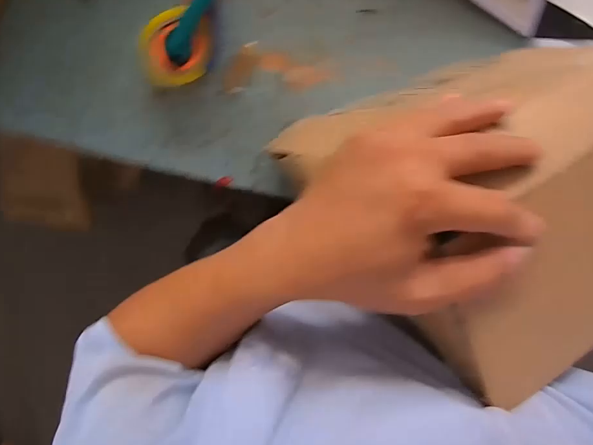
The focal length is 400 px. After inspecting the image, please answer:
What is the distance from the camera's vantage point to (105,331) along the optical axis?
298 millimetres

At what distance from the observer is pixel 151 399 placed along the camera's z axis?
24.6cm

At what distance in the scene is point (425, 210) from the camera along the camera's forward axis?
173 millimetres

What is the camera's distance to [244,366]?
0.859ft

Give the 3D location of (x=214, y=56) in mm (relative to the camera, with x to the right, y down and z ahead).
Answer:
(-131, -249, 561)

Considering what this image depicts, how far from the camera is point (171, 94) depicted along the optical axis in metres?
0.565

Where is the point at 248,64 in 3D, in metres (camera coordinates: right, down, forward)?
(-0.079, -0.244, 0.582)

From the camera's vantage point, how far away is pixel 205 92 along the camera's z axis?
22.76 inches

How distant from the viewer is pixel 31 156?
76.5 cm

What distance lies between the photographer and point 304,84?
0.606 meters

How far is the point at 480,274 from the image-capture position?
186mm

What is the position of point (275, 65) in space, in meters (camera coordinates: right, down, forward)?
(-0.037, -0.246, 0.592)

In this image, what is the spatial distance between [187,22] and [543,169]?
482 millimetres
